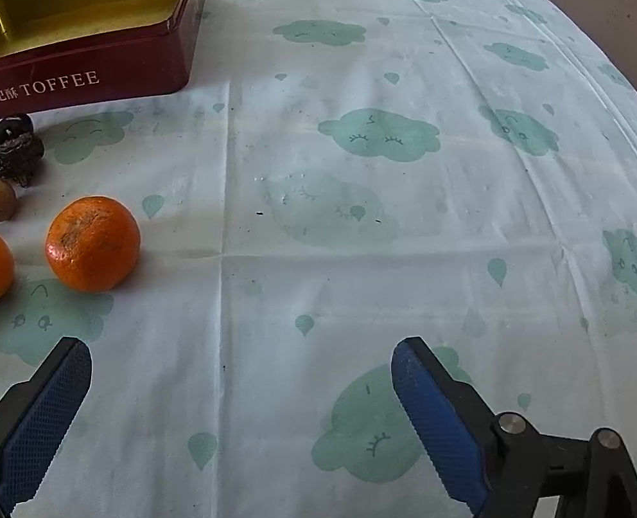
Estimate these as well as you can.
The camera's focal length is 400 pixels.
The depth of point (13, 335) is 13.8 centimeters.
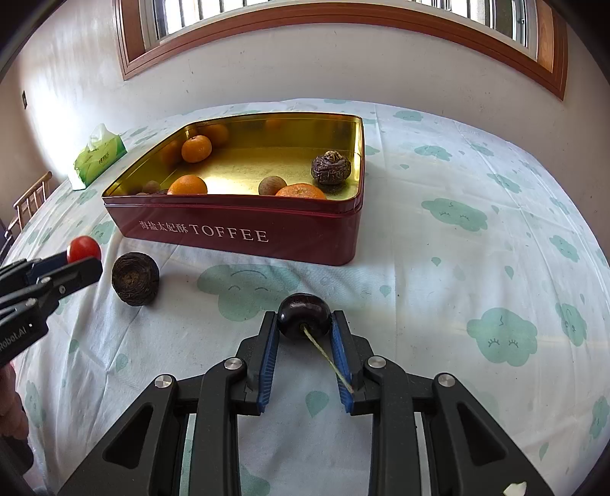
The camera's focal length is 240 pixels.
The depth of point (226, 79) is 53.2 centimeters.
